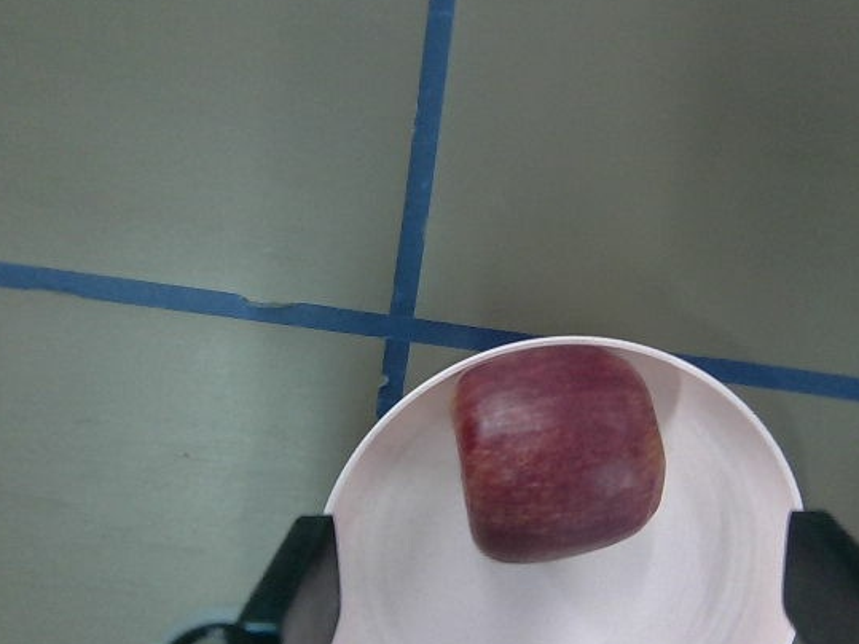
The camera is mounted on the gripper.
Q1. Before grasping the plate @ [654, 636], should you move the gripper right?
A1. yes

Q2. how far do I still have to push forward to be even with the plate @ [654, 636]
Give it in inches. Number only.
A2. 5.7

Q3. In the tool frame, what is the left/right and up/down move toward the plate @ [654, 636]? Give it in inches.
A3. 2.0 right; 4.6 down

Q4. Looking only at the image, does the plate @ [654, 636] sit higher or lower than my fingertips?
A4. lower

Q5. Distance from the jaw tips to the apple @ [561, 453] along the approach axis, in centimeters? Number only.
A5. 6.9

